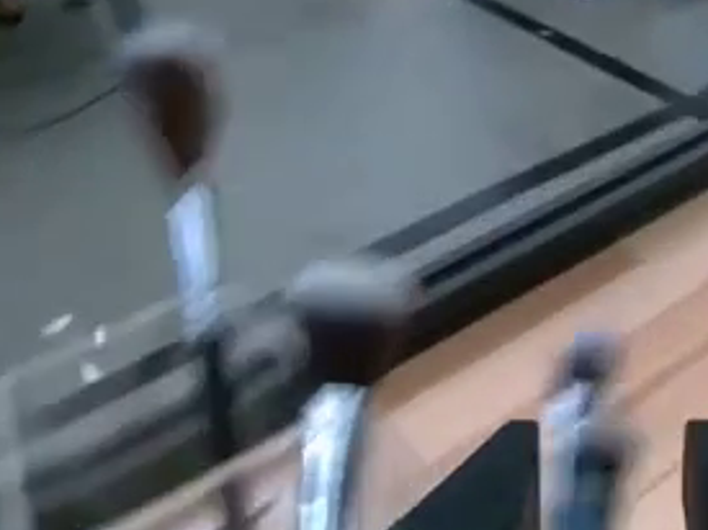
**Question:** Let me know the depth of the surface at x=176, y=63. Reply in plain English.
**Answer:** The distance between the lens and the surface at x=176, y=63 is 0.20 metres.

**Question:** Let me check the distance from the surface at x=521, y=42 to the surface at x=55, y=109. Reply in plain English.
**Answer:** The surface at x=521, y=42 and the surface at x=55, y=109 are 1.24 metres apart.

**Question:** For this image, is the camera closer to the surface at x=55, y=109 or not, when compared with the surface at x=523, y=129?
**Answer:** nope

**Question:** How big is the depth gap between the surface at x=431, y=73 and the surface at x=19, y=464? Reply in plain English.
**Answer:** Taking the surface at x=19, y=464 as the reference, the surface at x=431, y=73 is farther away by 2.03 metres.

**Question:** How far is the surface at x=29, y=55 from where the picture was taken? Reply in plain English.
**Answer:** Along the camera's viewing axis, the surface at x=29, y=55 is 2.66 metres out.

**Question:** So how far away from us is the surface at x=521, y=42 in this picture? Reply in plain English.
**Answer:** Measured from the camera, the surface at x=521, y=42 is 2.36 metres away.

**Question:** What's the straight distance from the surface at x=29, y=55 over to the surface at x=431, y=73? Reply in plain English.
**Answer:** Measured in 3D, the distance from the surface at x=29, y=55 to the surface at x=431, y=73 is 1.17 metres.

